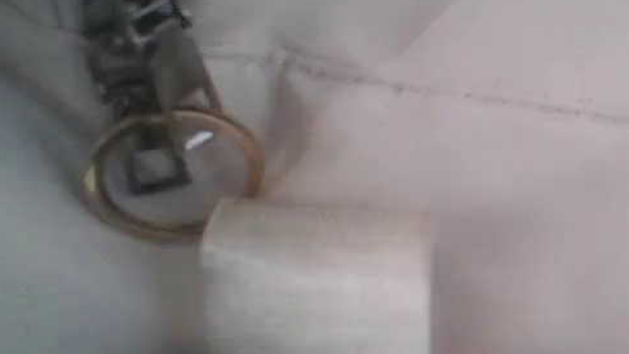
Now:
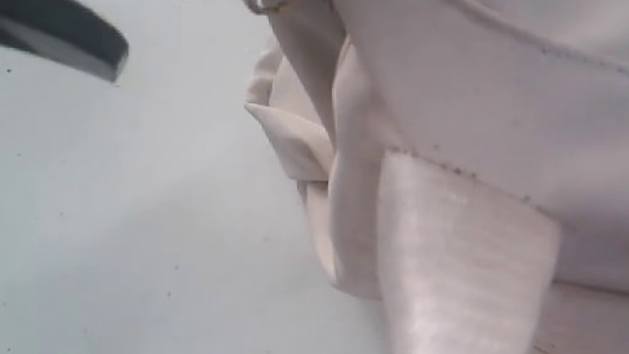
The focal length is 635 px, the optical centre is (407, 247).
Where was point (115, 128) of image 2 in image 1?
out of view
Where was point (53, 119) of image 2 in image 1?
out of view
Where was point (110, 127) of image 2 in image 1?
out of view
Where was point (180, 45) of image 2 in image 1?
out of view
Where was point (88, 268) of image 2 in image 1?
out of view
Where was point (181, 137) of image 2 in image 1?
out of view
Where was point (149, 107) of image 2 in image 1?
out of view
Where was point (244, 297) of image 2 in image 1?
out of view
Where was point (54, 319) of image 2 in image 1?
out of view
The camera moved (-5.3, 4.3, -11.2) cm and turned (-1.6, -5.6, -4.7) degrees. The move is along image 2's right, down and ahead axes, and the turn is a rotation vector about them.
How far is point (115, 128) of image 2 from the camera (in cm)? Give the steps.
Match in image 1: out of view, so can't triangulate
Estimated depth ≈ 31.7 cm
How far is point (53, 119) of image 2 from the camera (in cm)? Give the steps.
Match in image 1: out of view, so can't triangulate
Estimated depth ≈ 32.1 cm
